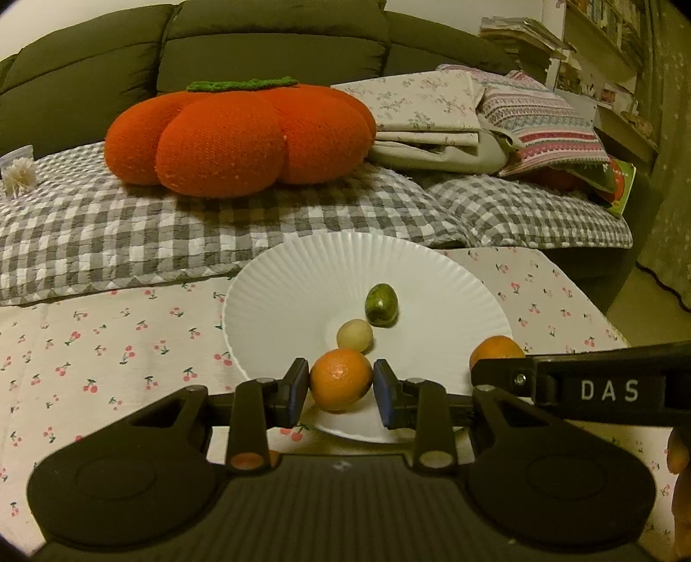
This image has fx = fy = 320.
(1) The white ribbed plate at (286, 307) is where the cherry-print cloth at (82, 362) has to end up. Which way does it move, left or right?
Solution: right
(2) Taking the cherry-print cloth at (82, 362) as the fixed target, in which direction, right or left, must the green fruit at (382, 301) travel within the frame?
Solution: left
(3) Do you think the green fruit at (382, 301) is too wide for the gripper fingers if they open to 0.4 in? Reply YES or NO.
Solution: YES
